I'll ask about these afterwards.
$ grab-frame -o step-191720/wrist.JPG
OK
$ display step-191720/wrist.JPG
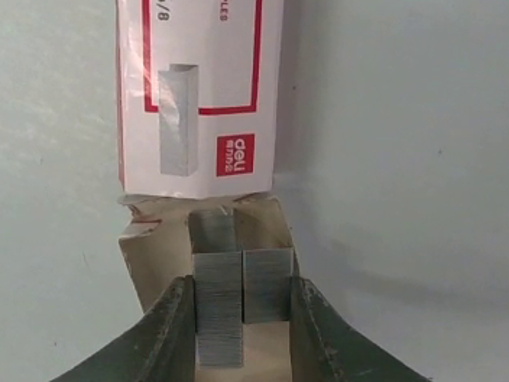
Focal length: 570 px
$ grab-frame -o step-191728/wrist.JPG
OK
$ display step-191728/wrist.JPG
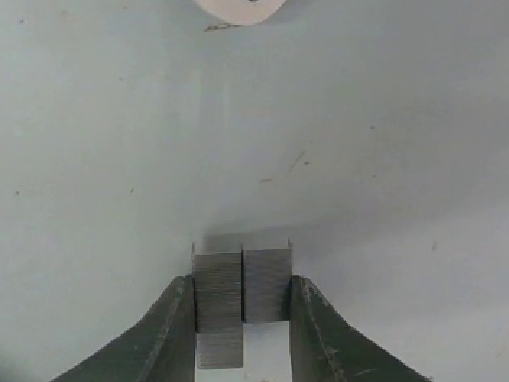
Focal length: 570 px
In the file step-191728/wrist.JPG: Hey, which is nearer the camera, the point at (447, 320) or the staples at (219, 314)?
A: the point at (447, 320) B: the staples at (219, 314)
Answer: B
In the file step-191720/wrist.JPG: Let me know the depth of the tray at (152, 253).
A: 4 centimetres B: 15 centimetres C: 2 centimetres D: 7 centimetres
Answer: B
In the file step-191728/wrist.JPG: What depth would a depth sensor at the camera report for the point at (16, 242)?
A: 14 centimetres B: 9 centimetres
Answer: A
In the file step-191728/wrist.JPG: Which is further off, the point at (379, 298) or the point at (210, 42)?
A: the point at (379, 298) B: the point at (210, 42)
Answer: A
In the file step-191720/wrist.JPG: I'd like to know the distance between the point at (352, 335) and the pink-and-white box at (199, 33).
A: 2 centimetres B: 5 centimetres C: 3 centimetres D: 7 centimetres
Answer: D
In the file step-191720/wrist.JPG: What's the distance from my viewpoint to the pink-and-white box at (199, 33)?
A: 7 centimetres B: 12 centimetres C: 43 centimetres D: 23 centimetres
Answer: B
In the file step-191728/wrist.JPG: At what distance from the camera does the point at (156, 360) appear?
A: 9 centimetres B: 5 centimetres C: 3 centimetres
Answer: A
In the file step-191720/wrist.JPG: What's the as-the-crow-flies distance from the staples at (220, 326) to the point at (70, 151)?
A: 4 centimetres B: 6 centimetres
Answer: B
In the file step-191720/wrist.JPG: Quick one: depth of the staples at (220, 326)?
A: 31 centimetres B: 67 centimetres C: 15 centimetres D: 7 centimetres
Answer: C
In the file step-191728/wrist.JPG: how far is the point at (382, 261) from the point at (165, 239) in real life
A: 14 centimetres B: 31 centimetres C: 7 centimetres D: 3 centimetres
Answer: C
